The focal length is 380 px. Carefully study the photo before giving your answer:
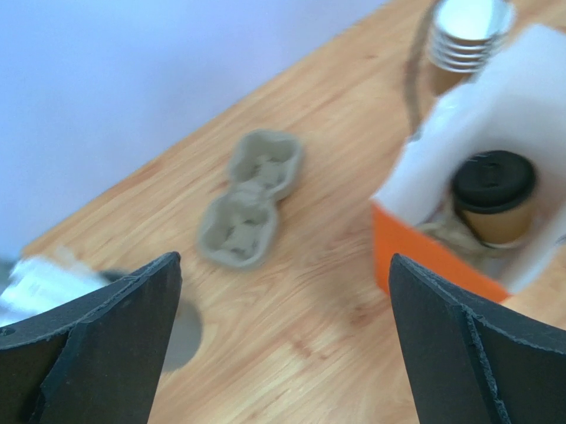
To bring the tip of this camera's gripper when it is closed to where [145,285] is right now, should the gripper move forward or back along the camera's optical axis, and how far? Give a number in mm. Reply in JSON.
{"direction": "back", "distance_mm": 38}

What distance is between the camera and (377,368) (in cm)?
47.4

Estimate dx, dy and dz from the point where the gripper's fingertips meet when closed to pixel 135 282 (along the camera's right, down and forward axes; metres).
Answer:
(-0.042, 0.000, -0.042)

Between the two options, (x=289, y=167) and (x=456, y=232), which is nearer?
(x=456, y=232)

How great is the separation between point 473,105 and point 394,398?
343mm

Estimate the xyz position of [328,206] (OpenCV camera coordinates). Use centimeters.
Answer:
(6.9, -0.7, 57.8)

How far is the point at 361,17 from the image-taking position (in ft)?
2.359

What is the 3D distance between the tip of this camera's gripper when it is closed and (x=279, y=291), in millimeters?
404

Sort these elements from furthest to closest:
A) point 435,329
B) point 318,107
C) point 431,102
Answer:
point 318,107
point 431,102
point 435,329

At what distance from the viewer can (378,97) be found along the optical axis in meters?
0.639

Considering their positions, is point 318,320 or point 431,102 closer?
point 318,320

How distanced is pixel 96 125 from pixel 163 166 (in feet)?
0.430

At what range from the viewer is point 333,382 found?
0.479 meters

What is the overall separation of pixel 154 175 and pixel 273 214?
273 mm

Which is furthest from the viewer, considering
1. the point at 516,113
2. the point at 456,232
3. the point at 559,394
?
the point at 456,232

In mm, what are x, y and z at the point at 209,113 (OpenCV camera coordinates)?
(-132, -177, 690)

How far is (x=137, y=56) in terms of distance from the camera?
0.539 metres

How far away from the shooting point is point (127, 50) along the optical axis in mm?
525

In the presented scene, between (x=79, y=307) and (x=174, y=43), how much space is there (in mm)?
547

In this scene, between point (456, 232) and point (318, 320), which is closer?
point (456, 232)

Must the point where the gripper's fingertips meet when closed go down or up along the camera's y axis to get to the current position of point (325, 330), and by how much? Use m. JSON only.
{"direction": "down", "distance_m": 0.137}

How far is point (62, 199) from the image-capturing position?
0.650 metres

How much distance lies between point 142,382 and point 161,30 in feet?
1.749

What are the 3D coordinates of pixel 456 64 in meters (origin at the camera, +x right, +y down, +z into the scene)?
(0.233, -0.198, 0.511)

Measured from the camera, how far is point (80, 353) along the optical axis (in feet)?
0.251

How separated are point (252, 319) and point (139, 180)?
12.95 inches

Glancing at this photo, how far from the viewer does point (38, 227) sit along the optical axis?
2.179 feet
